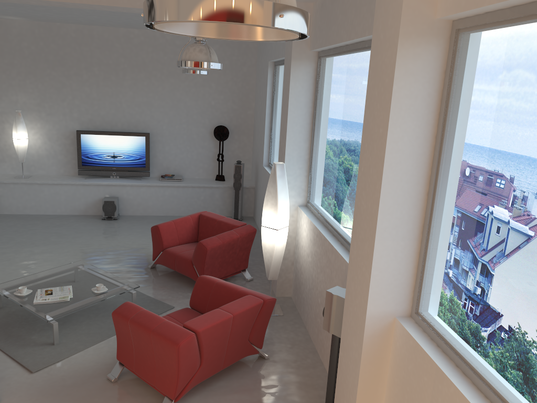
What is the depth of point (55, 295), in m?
4.947
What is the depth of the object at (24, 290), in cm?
496.8
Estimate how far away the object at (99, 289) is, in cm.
513.7
